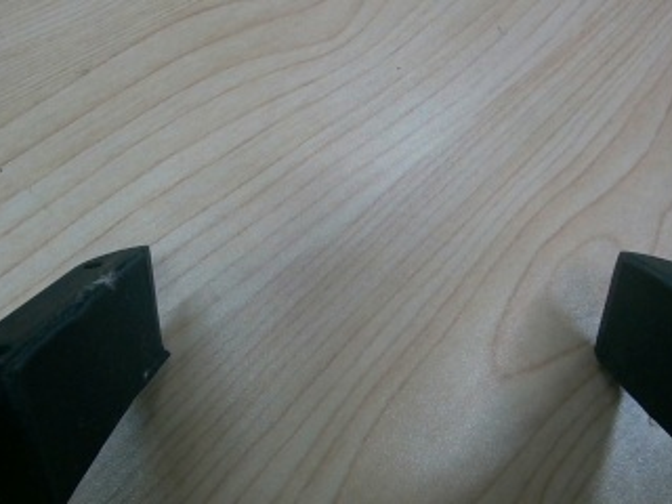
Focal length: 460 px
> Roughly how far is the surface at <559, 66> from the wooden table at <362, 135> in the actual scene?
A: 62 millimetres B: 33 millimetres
A: 62 millimetres
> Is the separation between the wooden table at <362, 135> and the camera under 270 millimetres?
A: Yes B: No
A: Yes
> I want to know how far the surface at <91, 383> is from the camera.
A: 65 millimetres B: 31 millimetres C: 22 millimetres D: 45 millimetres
A: 65 millimetres
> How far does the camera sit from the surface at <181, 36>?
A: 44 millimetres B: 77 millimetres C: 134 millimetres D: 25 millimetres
C: 134 millimetres
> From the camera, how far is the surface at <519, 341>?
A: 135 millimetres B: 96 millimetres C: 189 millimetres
B: 96 millimetres
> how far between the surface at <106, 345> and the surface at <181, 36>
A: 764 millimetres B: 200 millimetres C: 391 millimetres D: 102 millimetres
D: 102 millimetres
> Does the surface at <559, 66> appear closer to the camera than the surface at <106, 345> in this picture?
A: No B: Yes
A: No
